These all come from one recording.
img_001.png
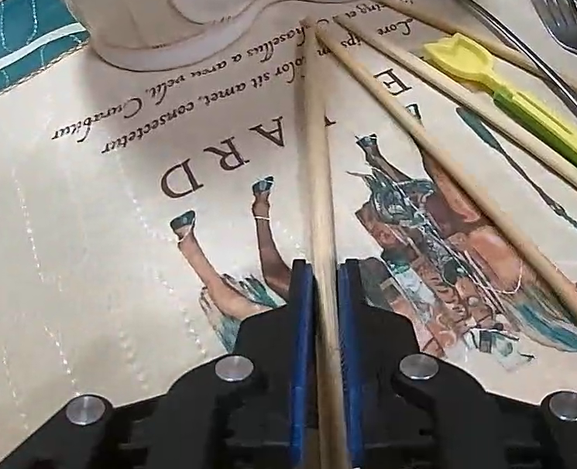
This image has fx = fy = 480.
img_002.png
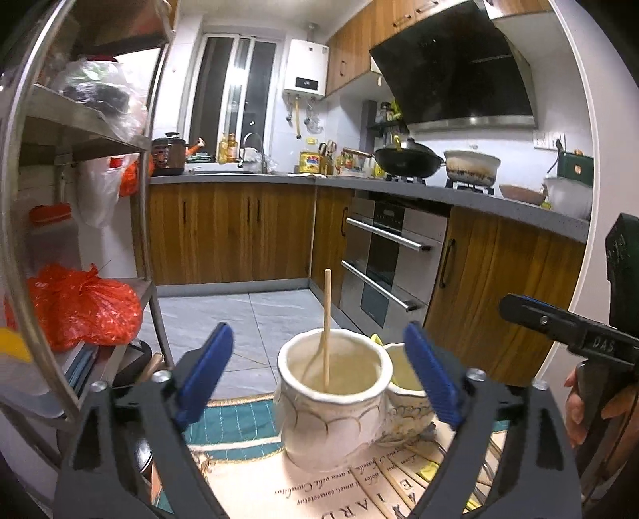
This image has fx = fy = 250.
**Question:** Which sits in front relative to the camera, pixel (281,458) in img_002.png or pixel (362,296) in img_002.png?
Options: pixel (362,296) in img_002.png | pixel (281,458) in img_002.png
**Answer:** pixel (281,458) in img_002.png

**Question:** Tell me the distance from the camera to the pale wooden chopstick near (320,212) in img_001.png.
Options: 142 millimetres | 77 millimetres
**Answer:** 142 millimetres

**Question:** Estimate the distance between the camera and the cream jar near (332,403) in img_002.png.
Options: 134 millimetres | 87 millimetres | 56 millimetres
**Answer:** 134 millimetres

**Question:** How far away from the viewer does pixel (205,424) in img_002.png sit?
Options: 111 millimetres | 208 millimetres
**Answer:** 208 millimetres

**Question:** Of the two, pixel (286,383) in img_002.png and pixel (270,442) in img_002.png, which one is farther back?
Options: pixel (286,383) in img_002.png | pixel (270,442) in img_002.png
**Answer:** pixel (270,442) in img_002.png

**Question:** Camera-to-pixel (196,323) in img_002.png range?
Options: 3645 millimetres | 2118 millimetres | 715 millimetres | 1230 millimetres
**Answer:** 1230 millimetres

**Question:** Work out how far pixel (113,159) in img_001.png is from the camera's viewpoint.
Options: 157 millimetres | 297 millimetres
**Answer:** 157 millimetres

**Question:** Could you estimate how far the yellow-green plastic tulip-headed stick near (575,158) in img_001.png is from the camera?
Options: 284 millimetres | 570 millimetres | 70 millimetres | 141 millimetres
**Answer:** 141 millimetres

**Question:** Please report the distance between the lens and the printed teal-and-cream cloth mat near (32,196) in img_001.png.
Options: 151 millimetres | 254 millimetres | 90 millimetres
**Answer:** 151 millimetres

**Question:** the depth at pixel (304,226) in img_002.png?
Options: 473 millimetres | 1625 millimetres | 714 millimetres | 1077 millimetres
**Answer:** 1625 millimetres

